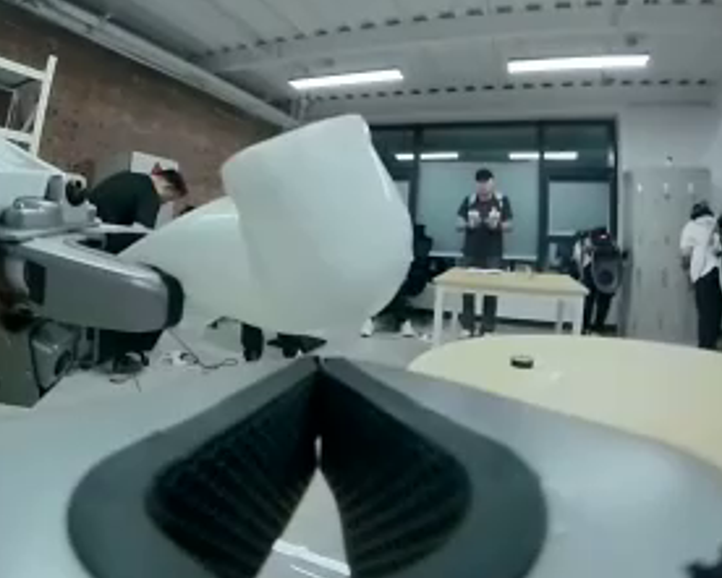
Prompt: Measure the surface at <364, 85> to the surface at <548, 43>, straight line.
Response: The distance is about 2.29 meters.

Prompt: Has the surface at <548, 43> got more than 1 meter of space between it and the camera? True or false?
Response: true

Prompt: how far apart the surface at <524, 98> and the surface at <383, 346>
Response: It's about 3.39 meters.

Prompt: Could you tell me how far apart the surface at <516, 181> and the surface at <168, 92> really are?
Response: Best guess: 4.24 meters.

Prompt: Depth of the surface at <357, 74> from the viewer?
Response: 3.37 meters from the camera.

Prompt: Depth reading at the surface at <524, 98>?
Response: Approximately 4.34 meters.

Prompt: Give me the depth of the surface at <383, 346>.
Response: I'd estimate 3.84 meters.

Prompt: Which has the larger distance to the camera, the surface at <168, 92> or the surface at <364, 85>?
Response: The surface at <364, 85>.

